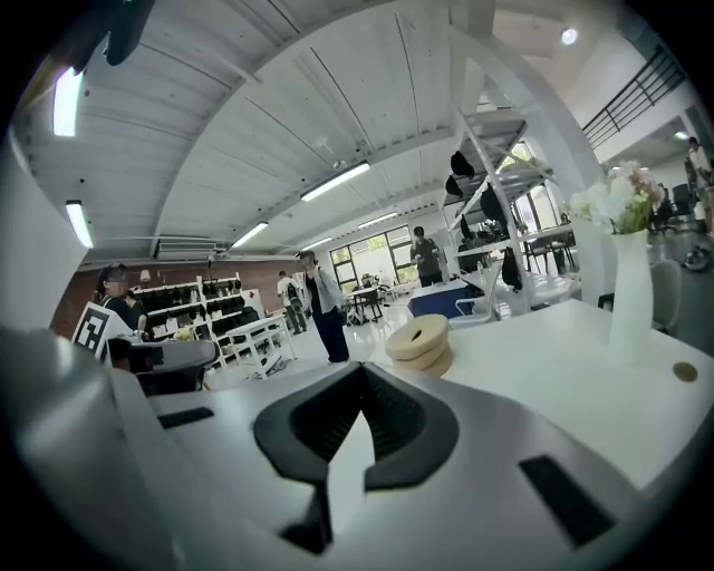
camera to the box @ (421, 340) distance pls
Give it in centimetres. 36.8cm.
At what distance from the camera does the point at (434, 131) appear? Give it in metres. I'd say 1.869m.
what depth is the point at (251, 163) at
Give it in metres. The depth is 1.722m.
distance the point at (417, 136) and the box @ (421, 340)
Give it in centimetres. It comes to 287.1cm.
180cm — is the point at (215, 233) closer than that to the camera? No
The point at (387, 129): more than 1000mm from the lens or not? Yes
